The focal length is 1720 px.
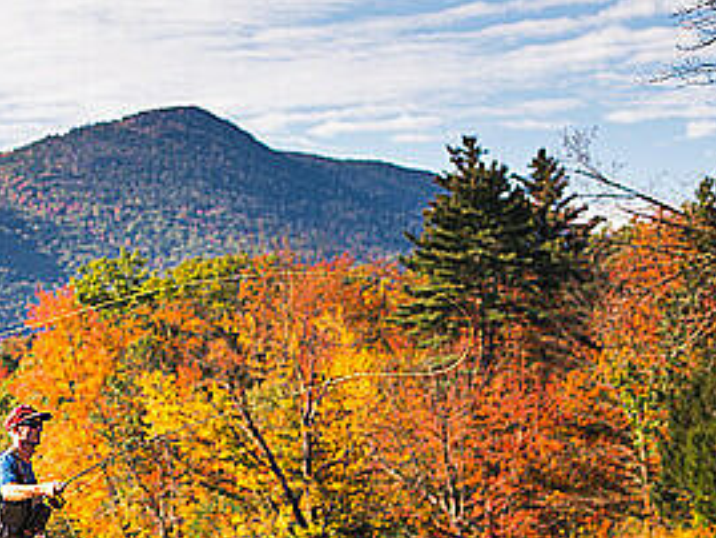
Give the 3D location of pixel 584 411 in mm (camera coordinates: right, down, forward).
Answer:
(5848, 3701, 45304)

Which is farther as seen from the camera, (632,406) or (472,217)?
(472,217)

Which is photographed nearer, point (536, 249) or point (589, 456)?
point (589, 456)

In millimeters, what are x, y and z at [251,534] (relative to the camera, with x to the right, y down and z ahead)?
(-2306, 5749, 37259)

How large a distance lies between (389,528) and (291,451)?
113 inches

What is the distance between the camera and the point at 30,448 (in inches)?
526

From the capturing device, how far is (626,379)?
141 ft

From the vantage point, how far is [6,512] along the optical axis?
41.7 feet

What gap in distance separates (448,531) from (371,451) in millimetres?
2748

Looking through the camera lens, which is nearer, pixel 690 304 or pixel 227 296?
pixel 690 304

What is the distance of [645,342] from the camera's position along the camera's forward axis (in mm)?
42794

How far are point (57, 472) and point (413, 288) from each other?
17103 millimetres

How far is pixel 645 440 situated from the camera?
1695 inches

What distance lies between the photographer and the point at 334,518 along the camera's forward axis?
126ft

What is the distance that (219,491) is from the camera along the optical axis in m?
38.7

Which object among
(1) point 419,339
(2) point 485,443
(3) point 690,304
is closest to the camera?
(3) point 690,304

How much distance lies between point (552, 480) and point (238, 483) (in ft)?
30.2

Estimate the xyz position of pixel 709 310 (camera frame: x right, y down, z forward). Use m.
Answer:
(2.79, 0.33, 14.02)

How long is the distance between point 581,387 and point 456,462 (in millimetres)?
6979

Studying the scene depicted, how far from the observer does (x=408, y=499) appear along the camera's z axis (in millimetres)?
39057

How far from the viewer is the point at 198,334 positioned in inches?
1943

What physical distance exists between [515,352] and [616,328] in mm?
5658

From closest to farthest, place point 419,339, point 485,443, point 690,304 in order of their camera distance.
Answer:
point 690,304, point 485,443, point 419,339
